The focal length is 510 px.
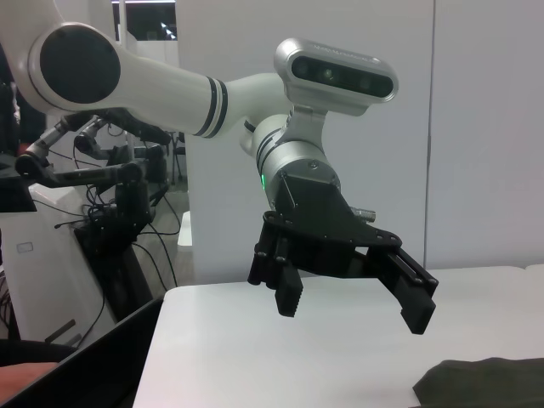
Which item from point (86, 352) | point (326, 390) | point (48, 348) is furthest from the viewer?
point (48, 348)

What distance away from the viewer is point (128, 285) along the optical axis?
1.838m

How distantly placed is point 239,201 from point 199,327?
0.236 metres

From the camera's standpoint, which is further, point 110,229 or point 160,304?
point 110,229

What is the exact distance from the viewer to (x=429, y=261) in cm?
89.5

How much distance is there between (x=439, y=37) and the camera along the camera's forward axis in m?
0.796

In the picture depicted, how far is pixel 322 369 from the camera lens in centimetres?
58.6

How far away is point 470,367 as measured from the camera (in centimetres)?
56.8

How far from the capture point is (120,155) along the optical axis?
68.38 inches

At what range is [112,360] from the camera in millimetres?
701

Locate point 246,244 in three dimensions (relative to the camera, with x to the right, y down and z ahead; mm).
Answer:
(-52, 66, 877)

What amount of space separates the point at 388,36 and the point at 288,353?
19.37 inches

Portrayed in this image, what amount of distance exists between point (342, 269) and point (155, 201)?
5.542ft

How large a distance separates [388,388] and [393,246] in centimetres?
24.3

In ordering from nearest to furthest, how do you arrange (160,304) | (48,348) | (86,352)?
(86,352) → (160,304) → (48,348)

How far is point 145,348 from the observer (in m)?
0.767

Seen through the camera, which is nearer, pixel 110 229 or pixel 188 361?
pixel 188 361

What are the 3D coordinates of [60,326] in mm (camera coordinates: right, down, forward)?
(-747, 419, 1796)

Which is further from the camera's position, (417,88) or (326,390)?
(417,88)

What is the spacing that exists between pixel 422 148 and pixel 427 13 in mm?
206

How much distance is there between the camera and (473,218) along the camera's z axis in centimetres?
87.8

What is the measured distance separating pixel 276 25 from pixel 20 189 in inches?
48.94

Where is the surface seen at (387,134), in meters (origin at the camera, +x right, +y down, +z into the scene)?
(0.177, -0.114, 0.832)
